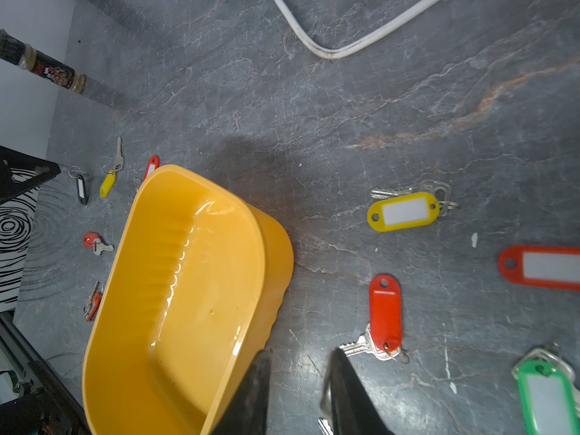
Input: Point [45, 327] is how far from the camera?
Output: 45.6 centimeters
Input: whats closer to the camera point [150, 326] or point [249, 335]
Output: point [249, 335]
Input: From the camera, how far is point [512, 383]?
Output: 13.9 centimeters
